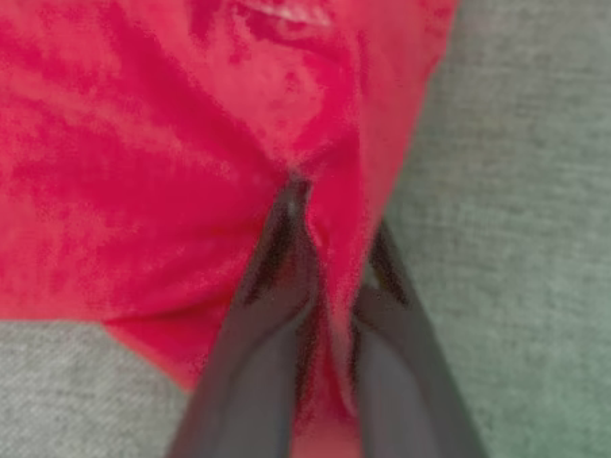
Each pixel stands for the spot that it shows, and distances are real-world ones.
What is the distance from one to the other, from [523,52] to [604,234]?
2.7 centimetres

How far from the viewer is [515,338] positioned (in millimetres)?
94

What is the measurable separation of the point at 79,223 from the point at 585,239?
0.231 ft

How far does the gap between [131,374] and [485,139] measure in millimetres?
61

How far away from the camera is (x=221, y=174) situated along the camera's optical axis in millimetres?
91

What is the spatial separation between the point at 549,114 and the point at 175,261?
55 millimetres

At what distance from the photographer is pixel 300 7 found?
87 mm

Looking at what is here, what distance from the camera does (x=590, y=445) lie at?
9.5 cm

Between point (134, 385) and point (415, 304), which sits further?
point (134, 385)

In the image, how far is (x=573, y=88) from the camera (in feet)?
0.290

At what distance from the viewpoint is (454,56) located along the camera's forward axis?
89 mm

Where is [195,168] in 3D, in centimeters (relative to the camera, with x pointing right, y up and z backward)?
(-1.5, 0.8, -9.1)

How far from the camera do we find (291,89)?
8.7 cm

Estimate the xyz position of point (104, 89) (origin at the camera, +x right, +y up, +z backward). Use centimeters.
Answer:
(-2.8, 1.9, -9.1)

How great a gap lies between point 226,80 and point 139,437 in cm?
5.4

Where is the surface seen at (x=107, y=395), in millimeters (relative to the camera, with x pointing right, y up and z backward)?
(-29, -24, -101)

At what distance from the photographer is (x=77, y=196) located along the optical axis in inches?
3.69

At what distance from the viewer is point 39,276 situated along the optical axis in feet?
0.315

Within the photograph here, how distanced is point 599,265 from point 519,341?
1.5 centimetres
